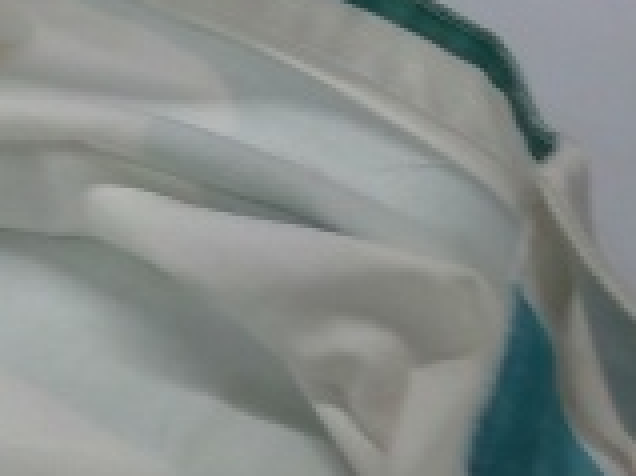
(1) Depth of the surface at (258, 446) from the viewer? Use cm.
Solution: 22.6 cm
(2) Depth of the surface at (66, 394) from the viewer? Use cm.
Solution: 23.1 cm
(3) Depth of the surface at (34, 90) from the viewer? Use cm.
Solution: 27.5 cm
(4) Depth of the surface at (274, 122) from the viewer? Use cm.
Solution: 25.9 cm
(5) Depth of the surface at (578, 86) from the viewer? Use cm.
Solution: 32.7 cm
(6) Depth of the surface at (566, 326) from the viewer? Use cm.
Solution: 16.8 cm
